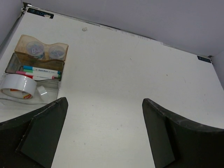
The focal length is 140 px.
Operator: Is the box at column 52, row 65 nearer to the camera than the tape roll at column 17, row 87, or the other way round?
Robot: the tape roll
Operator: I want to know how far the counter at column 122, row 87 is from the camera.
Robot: 57.8 centimetres
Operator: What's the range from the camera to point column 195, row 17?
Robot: 69.7 centimetres
